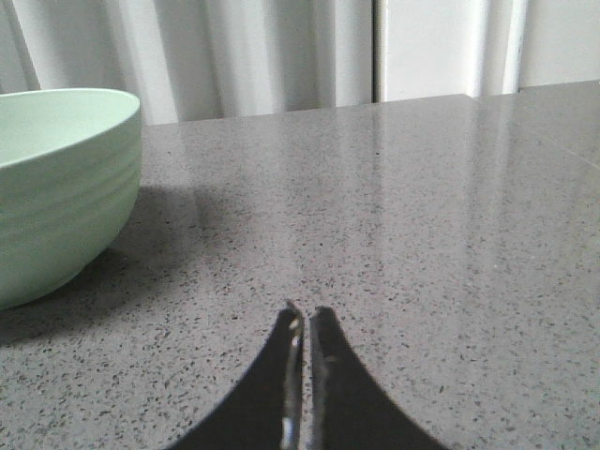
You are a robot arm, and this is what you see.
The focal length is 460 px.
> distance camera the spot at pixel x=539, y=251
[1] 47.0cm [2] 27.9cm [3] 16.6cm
[2] 27.9cm
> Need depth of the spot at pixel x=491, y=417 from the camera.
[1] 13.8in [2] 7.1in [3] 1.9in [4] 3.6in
[2] 7.1in
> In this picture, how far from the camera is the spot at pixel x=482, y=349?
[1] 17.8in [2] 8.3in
[2] 8.3in
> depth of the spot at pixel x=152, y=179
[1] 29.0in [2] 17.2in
[2] 17.2in
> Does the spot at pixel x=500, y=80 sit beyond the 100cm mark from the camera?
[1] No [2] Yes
[1] No
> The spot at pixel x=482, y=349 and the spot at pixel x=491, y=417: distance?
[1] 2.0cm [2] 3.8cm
[2] 3.8cm
